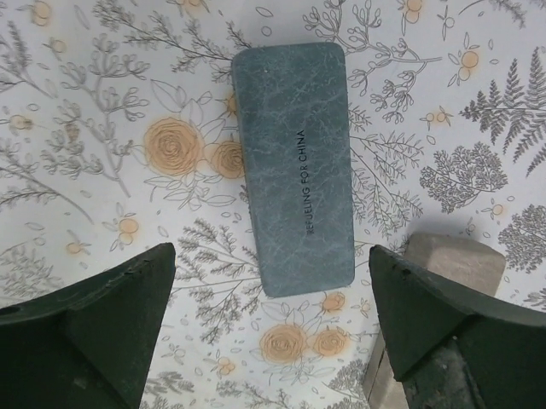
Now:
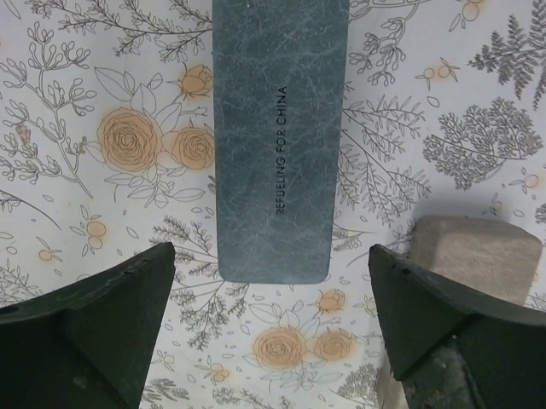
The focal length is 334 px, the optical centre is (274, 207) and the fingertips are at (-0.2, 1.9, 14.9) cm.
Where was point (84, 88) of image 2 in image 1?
[138, 96]
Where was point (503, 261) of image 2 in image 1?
[478, 272]
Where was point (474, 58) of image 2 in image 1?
[464, 109]
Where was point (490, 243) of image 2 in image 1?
[469, 257]
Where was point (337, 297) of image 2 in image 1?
[338, 299]
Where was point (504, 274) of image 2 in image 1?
[477, 283]
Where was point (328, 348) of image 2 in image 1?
[326, 345]
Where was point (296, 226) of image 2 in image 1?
[325, 241]
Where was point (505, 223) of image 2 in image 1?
[477, 242]
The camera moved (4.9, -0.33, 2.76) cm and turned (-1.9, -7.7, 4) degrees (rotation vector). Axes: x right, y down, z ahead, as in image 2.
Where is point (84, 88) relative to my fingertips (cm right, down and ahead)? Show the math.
Match in image 1: (138, 96)
Lens distortion: small
Without the rotation = (138, 96) rotated by (1.9, 7.7, -4) degrees = (179, 97)
Shift in x = 179 - 84 = 95 px
Pixels from centre = 179 - 274 = -95 px
Depth = (focal length * move right - pixels from centre * move ahead) / shift = (334 * 4.9 - (-95) * 2.76) / 95 = (1636.6 - (-262.2)) / 95 = 1898.8 / 95 = 20.0 cm
Right of the camera: about -11.6 cm
Down from the camera: about -7.3 cm
From the fingertips = (right, down, depth) - fingertips = (-11.6, -7.3, 20.0) - (-0.2, 1.9, 14.9) = (-11.4, -9.2, 5.1) cm
If I closed now, would that point be between the fingertips? no
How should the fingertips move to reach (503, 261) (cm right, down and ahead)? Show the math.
Match in image 1: (478, 272)
Lens distortion: small
Without the rotation = (478, 272) rotated by (1.9, 7.7, -4) degrees = (548, 249)
Shift in x = 548 - 503 = 45 px
Pixels from centre = 548 - 274 = 274 px
Depth = (focal length * move right - pixels from centre * move ahead) / shift = (334 * 4.9 - 274 * 2.76) / 45 = (1636.6 - 756.24) / 45 = 880.36 / 45 = 19.6 cm
Right of the camera: about 13.7 cm
Down from the camera: about 3.2 cm
From the fingertips = (right, down, depth) - fingertips = (13.7, 3.2, 19.6) - (-0.2, 1.9, 14.9) = (13.9, 1.3, 4.7) cm
If I closed now, would that point be between the fingertips? no
